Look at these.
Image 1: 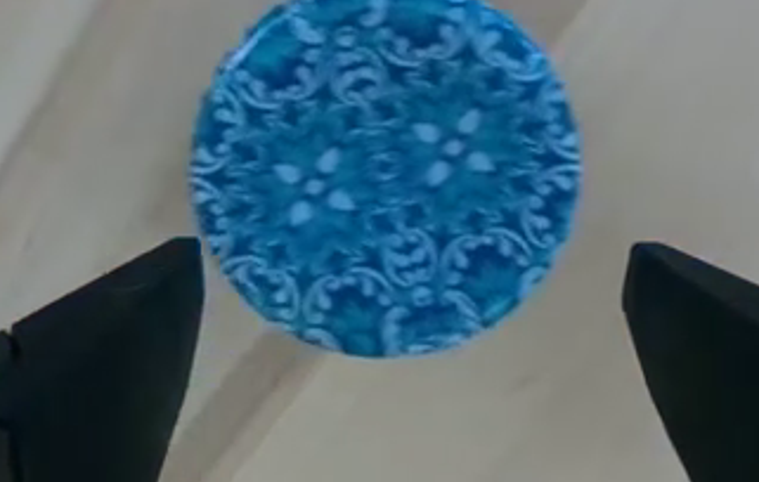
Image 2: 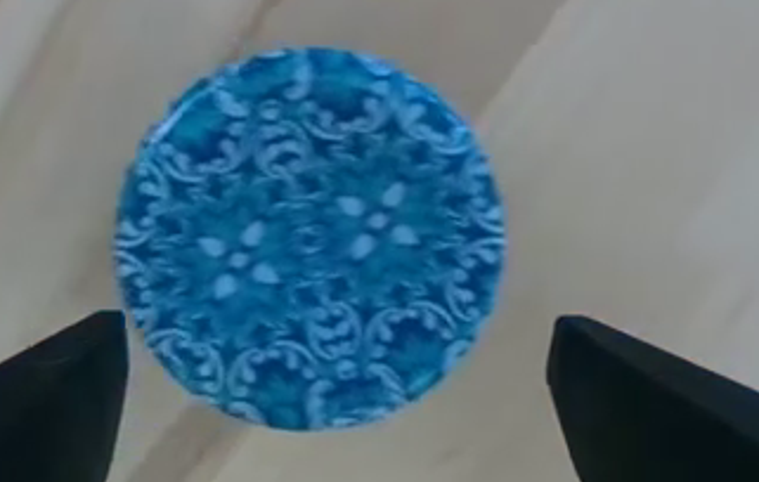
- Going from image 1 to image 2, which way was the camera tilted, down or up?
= up
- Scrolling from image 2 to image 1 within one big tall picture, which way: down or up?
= down
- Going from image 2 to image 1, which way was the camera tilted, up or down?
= down
